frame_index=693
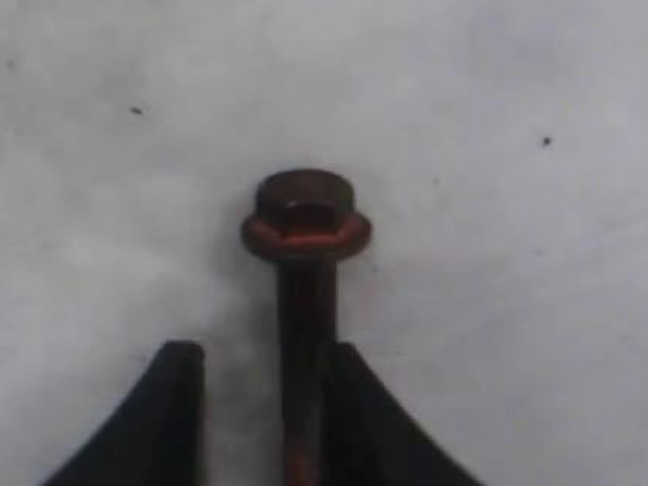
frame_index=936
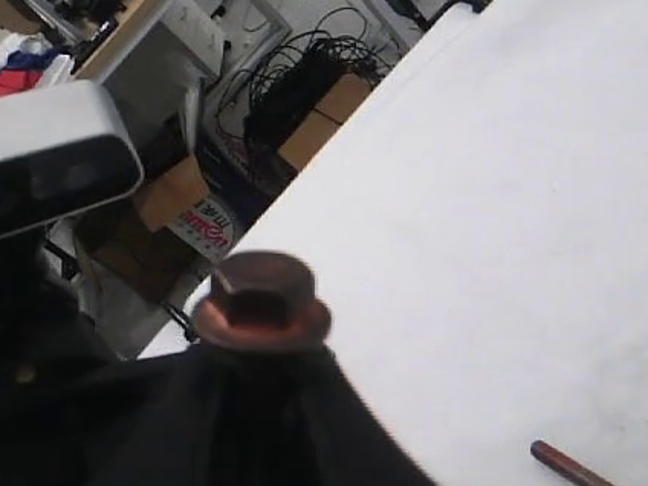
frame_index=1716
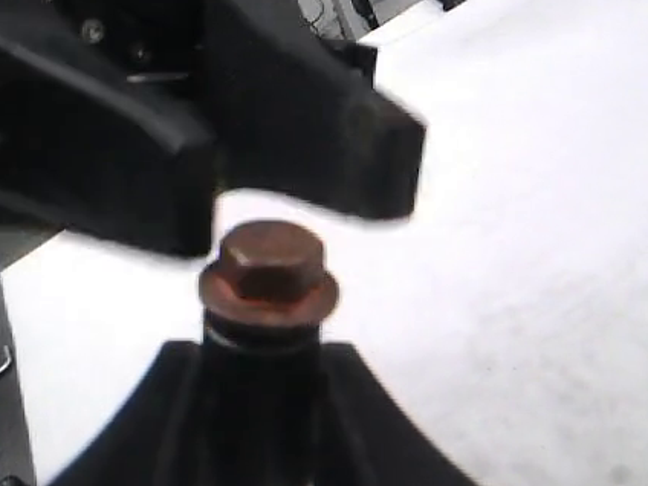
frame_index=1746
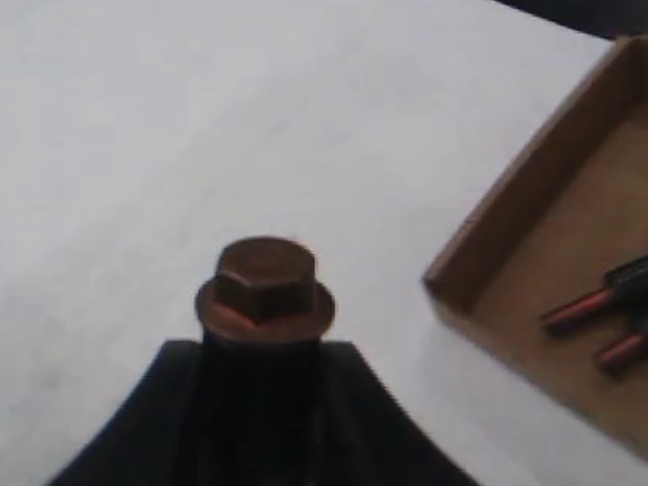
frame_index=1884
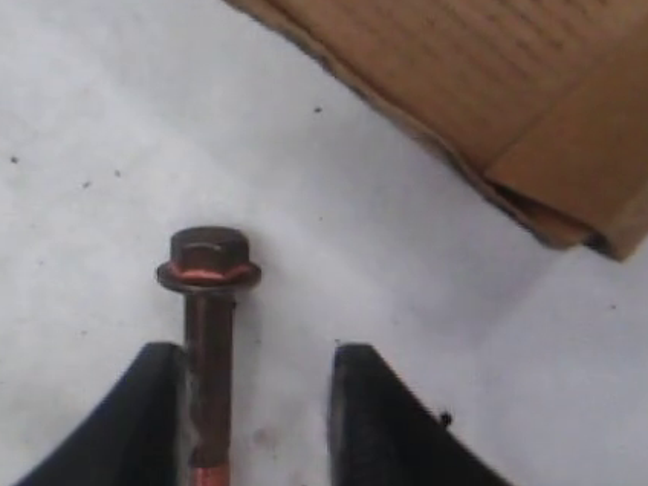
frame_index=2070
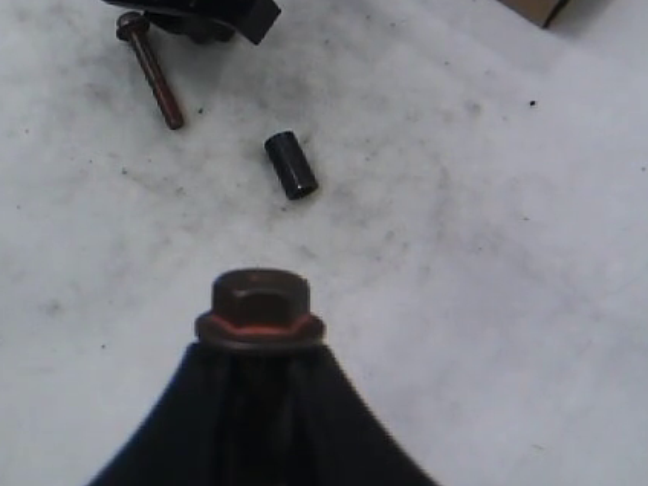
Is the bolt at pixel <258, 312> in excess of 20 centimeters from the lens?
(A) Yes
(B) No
B
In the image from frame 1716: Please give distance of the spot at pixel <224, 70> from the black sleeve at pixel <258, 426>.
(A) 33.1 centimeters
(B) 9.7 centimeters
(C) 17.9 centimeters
B
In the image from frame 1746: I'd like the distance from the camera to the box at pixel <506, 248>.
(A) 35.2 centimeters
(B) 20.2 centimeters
A
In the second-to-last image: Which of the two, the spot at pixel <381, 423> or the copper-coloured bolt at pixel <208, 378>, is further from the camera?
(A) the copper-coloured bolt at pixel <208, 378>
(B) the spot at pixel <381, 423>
A
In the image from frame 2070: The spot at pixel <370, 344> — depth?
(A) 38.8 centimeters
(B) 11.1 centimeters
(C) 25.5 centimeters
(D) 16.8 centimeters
A
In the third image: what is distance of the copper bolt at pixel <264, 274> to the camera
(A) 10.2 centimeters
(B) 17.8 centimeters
A
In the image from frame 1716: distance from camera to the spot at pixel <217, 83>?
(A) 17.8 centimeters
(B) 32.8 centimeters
A
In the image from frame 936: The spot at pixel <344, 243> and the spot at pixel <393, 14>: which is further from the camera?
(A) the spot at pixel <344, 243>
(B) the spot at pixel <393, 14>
B
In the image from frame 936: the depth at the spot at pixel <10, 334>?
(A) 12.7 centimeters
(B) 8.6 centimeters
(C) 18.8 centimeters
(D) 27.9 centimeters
C
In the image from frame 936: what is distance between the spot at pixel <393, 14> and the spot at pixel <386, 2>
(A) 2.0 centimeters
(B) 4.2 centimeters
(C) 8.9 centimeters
B
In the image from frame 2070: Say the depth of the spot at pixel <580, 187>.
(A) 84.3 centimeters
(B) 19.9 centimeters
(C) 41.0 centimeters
C
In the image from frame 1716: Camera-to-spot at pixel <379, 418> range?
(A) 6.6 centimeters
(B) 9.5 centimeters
B
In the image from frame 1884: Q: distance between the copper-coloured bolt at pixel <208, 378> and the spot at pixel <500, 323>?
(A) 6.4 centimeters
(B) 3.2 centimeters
A
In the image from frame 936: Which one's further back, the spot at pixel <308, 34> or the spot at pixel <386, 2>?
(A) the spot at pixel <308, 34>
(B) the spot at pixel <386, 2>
A
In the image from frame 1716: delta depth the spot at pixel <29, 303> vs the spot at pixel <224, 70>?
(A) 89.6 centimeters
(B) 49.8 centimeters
B
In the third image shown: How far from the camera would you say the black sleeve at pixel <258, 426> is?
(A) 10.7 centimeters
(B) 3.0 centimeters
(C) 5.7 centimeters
A
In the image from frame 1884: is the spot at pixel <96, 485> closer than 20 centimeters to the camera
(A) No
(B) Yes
B
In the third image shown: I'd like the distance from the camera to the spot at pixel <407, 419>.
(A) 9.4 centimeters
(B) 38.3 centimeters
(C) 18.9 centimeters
A
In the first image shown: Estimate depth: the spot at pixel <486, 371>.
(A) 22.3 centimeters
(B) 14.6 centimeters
B
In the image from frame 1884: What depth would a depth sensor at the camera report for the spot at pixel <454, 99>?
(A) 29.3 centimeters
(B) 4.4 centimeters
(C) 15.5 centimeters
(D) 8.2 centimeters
C
